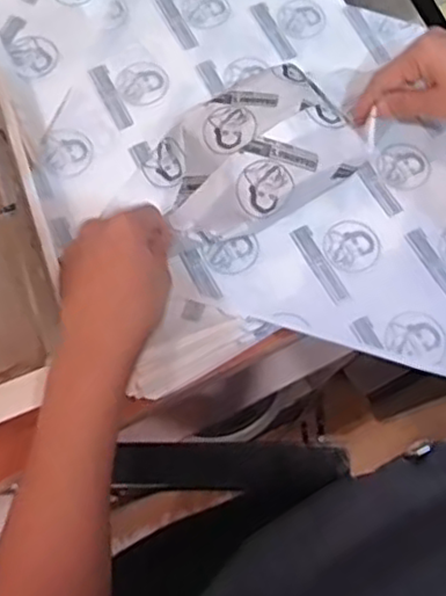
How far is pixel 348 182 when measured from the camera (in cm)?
54.1

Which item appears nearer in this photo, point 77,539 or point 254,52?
point 77,539

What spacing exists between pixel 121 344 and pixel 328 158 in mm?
204

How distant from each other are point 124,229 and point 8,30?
0.26 metres

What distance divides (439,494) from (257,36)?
0.38 m

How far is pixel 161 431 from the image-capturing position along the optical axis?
0.89 meters

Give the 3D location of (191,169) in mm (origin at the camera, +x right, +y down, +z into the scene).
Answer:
(-24, -97, 519)

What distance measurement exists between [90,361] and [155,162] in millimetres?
196

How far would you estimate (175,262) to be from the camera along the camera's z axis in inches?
20.36

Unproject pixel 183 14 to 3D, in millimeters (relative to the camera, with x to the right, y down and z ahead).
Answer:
(-35, -246, 574)

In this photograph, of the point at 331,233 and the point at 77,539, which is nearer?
the point at 77,539

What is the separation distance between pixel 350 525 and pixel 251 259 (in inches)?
7.96

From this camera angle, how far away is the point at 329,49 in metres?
0.57

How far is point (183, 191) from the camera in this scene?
52.8 cm

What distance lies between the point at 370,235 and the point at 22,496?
293 mm

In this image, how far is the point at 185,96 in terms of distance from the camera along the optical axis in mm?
553

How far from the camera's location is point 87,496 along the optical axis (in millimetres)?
386

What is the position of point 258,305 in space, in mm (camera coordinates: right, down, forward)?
(25, 3, 506)

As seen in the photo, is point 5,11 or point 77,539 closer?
point 77,539

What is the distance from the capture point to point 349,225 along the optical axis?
52.9 cm

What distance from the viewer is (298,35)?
1.876 feet
